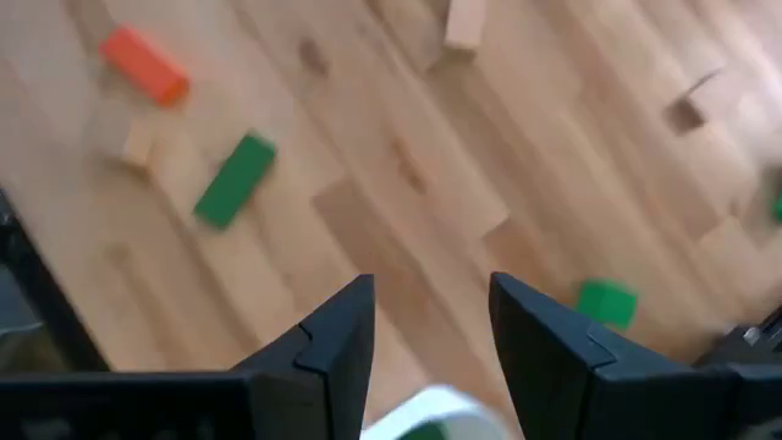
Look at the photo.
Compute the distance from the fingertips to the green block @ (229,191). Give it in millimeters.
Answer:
240
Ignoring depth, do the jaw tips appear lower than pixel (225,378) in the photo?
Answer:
no
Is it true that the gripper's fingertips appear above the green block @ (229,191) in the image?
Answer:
no
